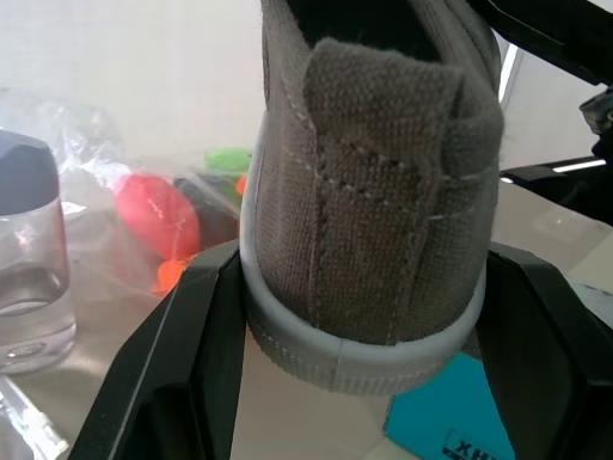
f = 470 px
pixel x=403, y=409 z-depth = 11 inches
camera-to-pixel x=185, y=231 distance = 15 inches
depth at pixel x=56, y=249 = 10 inches
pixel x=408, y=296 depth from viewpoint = 3 inches
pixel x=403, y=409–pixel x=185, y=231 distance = 8 inches
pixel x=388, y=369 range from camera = 3 inches
